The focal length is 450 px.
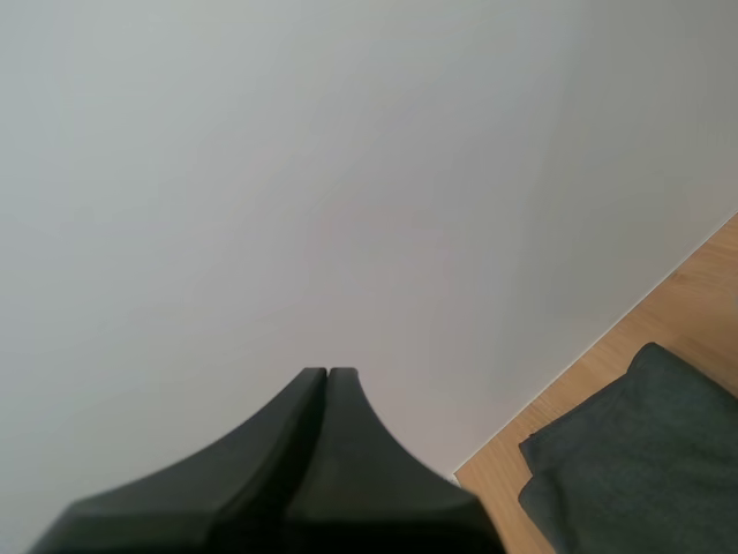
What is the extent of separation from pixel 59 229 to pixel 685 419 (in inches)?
20.62

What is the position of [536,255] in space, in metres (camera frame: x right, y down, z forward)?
(0.154, -0.018, 0.433)

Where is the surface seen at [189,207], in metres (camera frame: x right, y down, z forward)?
(-0.143, -0.051, 0.340)

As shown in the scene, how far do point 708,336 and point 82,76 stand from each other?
54.9cm

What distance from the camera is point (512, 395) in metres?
0.500

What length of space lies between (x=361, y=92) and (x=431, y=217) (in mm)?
119

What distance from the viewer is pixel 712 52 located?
0.392 metres

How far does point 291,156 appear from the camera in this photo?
1.122ft

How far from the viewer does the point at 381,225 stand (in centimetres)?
38.2

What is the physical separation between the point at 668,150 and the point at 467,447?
1.222 ft

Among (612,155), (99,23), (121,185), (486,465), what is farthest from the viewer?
(486,465)

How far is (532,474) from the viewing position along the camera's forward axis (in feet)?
1.483

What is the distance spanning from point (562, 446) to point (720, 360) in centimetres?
16.2

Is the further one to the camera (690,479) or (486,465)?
(486,465)

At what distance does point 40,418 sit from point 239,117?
309mm

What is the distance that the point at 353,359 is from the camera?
43.1 centimetres

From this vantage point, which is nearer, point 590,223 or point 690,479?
point 690,479

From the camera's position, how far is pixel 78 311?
0.352 meters

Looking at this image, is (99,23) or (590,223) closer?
(99,23)

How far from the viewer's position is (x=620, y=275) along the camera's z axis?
0.467 m

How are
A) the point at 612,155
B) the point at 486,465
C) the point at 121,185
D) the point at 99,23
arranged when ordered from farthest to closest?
the point at 486,465, the point at 612,155, the point at 121,185, the point at 99,23

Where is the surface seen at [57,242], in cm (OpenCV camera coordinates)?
(-23.7, -2.4, 32.9)

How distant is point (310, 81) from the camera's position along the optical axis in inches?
12.76
